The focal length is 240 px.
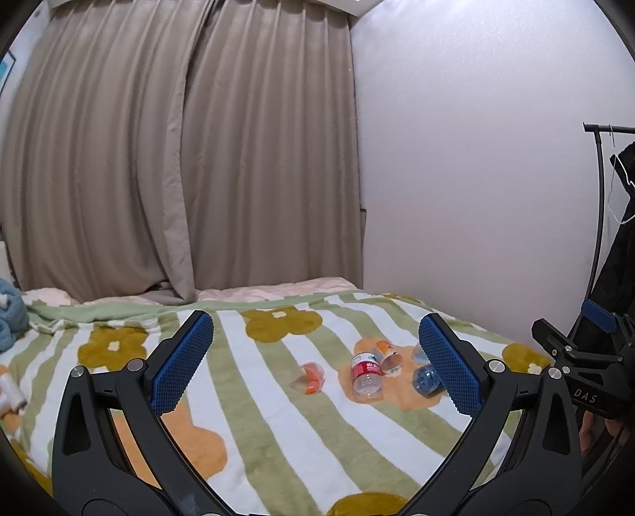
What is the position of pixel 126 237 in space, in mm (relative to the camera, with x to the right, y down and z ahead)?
(-802, -38, 800)

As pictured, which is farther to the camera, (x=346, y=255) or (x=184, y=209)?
(x=346, y=255)

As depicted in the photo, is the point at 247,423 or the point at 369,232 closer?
the point at 247,423

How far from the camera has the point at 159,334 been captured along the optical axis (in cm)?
60.1

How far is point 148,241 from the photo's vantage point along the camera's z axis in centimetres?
87.4

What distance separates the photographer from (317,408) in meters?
0.408

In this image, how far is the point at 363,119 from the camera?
1.250 m

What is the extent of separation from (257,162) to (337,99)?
62.9 cm

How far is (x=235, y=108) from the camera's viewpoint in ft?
3.348

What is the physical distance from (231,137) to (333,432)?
1176 mm

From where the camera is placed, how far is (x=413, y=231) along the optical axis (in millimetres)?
971

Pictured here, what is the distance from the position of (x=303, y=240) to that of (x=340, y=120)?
712 mm

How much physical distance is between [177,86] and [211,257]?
83.6 centimetres

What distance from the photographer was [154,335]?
23.20 inches

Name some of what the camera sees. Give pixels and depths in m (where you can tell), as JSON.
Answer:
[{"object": "orange cup", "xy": [309, 377], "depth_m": 0.498}, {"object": "orange-labelled cup", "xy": [387, 355], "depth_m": 0.516}, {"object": "blue soft toy", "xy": [10, 313]}, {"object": "dark blue cup", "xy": [427, 378], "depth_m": 0.418}, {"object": "red-labelled cup", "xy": [367, 375], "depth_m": 0.457}]

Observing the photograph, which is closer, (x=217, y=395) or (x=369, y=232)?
(x=217, y=395)

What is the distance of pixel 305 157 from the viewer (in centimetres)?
119.1

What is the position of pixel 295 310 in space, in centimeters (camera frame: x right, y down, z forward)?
(-7.4, 21.0, 79.6)
